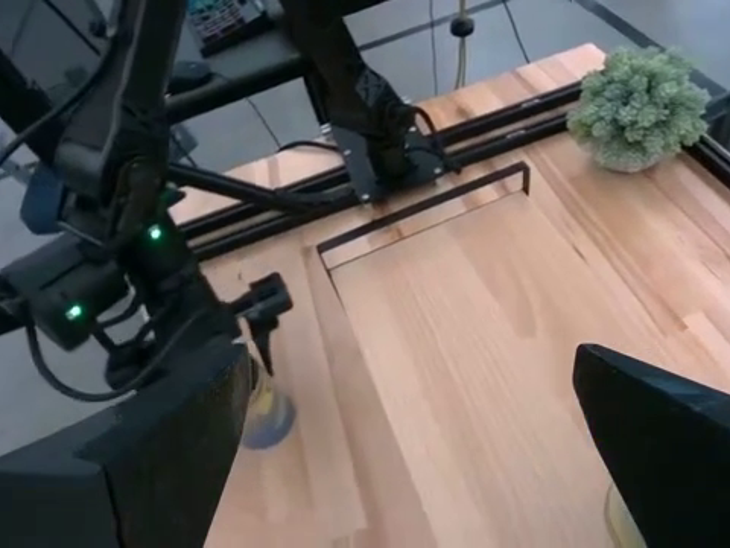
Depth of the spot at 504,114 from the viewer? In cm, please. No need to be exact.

74 centimetres

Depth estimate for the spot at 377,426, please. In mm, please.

504 millimetres

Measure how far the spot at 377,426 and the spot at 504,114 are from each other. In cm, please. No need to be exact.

50 centimetres

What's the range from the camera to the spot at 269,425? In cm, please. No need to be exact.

50 centimetres

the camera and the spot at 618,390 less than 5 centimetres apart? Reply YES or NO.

NO

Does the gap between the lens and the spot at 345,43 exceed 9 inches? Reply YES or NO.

YES

